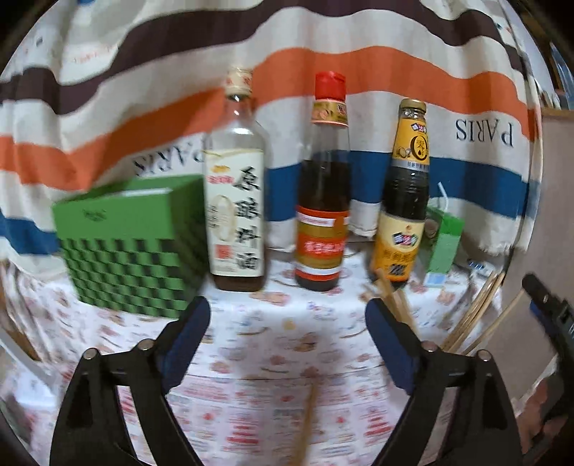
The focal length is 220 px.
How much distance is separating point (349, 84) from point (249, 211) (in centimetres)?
20.4

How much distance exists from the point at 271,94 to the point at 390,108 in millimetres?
141

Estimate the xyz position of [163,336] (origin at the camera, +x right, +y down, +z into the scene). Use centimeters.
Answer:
(-4.9, 3.9, 7.2)

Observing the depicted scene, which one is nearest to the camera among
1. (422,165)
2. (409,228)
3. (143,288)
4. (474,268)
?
(143,288)

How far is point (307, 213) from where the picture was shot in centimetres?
23.8

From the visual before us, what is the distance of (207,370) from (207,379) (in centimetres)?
1.9

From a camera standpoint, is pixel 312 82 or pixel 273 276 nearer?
pixel 312 82

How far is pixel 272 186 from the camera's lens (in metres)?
0.25

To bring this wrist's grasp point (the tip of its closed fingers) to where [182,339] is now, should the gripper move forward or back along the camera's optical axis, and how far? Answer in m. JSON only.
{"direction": "back", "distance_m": 0.054}

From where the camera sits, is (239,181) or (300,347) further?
(300,347)

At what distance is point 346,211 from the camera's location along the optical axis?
238mm

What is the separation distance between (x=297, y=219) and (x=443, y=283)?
0.24m

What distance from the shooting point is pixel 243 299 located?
247 millimetres

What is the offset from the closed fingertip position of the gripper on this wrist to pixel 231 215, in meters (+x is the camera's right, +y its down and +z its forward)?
(-0.056, -0.059, 0.092)

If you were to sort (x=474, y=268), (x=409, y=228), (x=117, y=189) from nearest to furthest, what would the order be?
(x=409, y=228) < (x=117, y=189) < (x=474, y=268)

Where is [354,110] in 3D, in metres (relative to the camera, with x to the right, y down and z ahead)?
(0.086, -0.161, 0.232)

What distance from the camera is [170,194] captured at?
16.1 cm

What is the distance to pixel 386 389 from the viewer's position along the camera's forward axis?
0.841ft

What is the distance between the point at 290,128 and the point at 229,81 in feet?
0.29

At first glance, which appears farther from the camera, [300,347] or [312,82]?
[300,347]

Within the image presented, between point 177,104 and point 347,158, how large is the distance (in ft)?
0.75

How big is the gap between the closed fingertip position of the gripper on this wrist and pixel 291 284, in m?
0.15

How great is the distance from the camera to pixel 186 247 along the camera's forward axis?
7.98 inches

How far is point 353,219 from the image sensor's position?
0.28m

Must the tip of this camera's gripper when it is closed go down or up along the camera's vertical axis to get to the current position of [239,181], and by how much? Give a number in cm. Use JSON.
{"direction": "up", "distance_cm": 9.2}

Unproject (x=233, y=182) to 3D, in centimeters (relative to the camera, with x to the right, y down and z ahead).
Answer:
(-5.2, -5.6, 21.0)

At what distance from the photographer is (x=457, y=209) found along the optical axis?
0.916 ft
